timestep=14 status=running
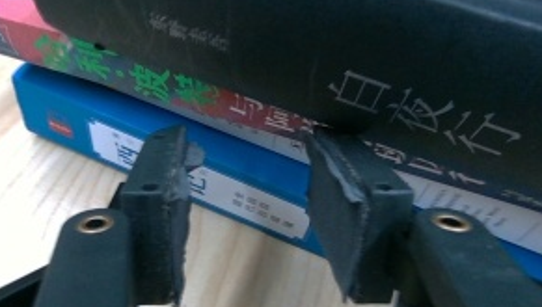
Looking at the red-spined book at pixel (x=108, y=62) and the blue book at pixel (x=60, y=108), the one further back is the blue book.
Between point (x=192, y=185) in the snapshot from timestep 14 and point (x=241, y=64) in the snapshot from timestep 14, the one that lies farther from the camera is point (x=192, y=185) in the snapshot from timestep 14.
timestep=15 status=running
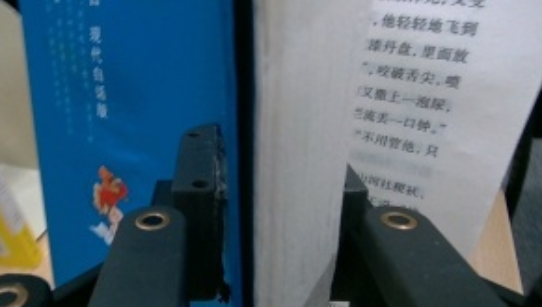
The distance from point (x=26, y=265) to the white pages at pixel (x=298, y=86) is 31 centimeters.
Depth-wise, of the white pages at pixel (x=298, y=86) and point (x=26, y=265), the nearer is the white pages at pixel (x=298, y=86).
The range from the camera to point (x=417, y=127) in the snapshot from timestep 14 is 9 centimeters.
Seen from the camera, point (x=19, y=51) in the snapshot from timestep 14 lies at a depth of 12 centimeters.
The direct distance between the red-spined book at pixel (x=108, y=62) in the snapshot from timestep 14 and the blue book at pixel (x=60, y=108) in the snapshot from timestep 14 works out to 4 centimeters.
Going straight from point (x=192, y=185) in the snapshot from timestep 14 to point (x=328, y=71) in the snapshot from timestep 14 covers 8 centimeters.
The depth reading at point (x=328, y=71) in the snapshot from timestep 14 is 8 centimeters.
